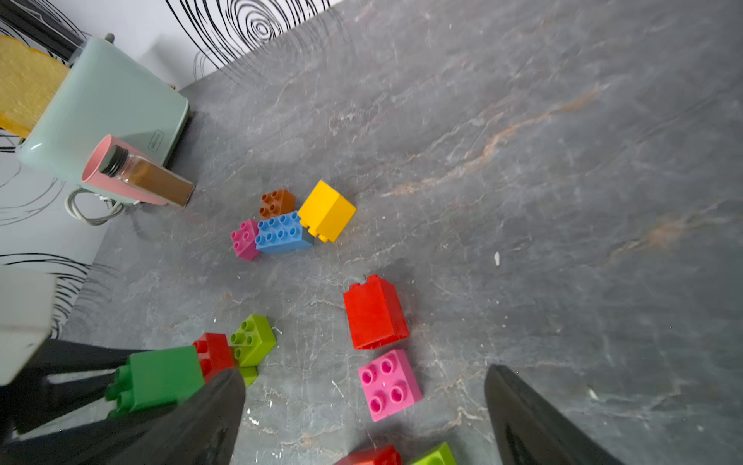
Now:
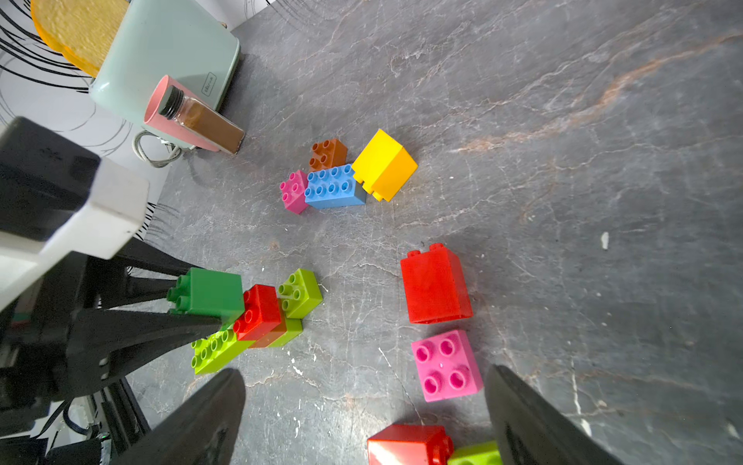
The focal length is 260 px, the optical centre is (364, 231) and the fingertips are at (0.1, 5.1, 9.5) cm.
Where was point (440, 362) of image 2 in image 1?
[383, 382]
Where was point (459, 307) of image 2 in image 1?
[394, 328]
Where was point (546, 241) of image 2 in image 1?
[457, 264]
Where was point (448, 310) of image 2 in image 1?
[386, 332]
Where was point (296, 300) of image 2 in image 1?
[249, 346]
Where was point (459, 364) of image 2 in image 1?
[398, 379]
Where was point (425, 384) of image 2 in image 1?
[371, 404]
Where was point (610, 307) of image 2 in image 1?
[506, 311]
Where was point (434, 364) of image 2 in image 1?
[378, 385]
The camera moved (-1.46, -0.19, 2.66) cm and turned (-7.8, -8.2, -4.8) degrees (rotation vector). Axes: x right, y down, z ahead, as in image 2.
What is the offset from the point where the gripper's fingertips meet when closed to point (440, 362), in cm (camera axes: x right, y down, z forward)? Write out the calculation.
In image 1: (383, 382)
Lens distortion: small
With the camera's turn undone = (383, 382) rotated by (7.8, 8.2, 4.8) degrees = (408, 342)
Disparity in x = 408 - 440 = -32 px
Pixels from centre = 408 - 364 = 44 px
Depth = (focal length × move right - pixels from centre × move ahead) / disparity = (260 × (-1.46) - 44 × 2.66) / (-32) = (-379.6 - 117.04) / (-32) = -496.64 / (-32) = 15.5 cm
Right of the camera ≈ 4.6 cm
Down from the camera ≈ 7.3 cm
Offset = (right, down, depth) - fingertips = (4.6, 7.3, 15.5) - (0.1, 5.1, 9.5) = (4.5, 2.2, 6.0) cm
Would the fingertips close on that exact spot? no
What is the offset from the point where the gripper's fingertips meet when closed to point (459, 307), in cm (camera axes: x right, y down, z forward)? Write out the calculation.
In image 1: (394, 328)
Lens distortion: small
With the camera's turn undone = (394, 328) rotated by (7.8, 8.2, 4.8) degrees = (424, 295)
Disparity in x = 424 - 459 = -35 px
Pixels from centre = 424 - 364 = 60 px
Depth = (focal length × move right - pixels from centre × move ahead) / disparity = (260 × (-1.46) - 60 × 2.66) / (-35) = (-379.6 - 159.6) / (-35) = -539.2 / (-35) = 15.4 cm
Right of the camera ≈ 5.7 cm
Down from the camera ≈ 4.2 cm
Offset = (right, down, depth) - fingertips = (5.7, 4.2, 15.4) - (0.1, 5.1, 9.5) = (5.6, -0.9, 5.9) cm
Would the fingertips close on that exact spot? no
